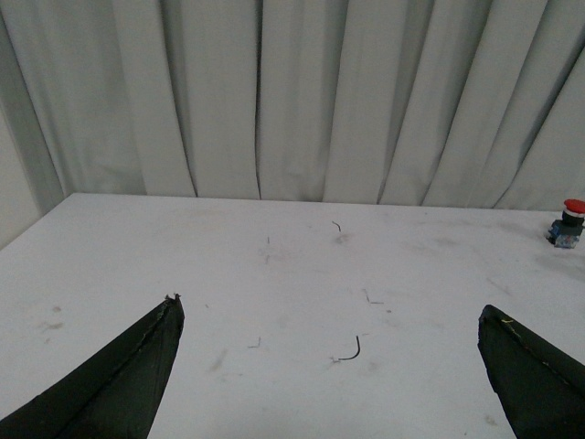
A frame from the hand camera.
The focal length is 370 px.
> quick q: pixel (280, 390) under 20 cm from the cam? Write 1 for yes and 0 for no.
0
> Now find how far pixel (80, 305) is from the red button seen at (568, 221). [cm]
73.7
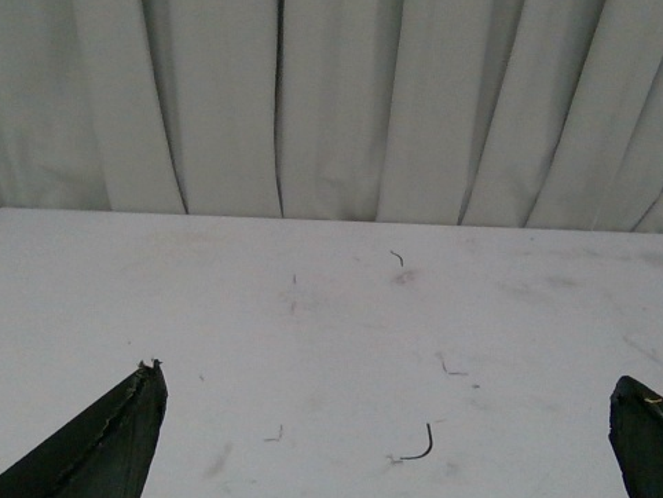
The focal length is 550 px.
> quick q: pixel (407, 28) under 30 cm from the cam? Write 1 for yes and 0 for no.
0
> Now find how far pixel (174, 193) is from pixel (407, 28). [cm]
33.9
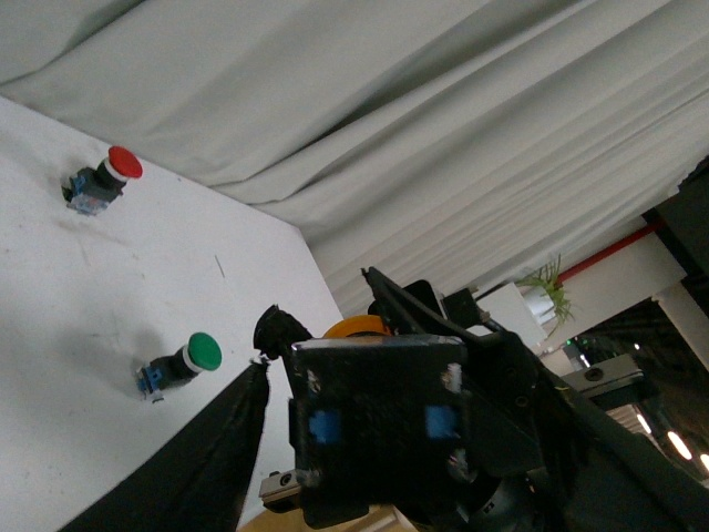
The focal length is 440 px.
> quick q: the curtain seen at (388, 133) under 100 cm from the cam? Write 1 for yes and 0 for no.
1
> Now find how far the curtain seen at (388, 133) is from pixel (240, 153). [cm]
27.6
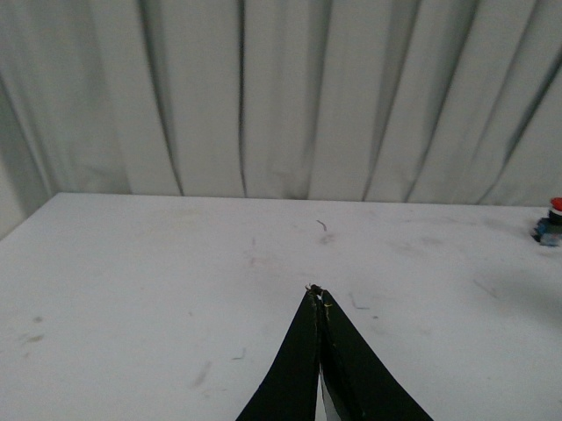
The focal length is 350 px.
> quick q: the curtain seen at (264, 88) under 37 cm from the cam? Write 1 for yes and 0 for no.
0
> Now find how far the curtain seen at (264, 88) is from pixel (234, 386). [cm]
41.4
